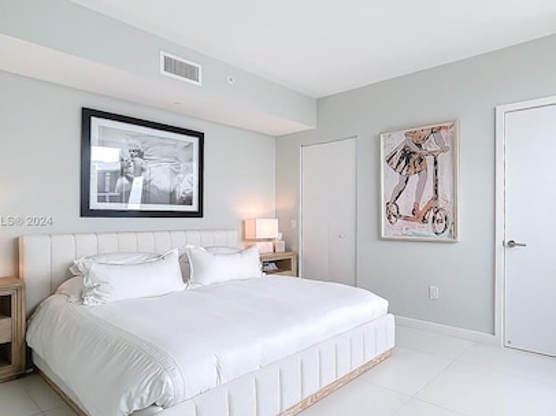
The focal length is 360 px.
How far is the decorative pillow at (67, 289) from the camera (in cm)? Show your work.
Opposite edges: (55, 291), (82, 291)
Physical span ≈ 20.7 cm
Span in the image = 82 − 55 = 27 px
Distance from the camera = focal length × physical span / span in the image = 360 × 20.7 / 27 = 276.0 cm
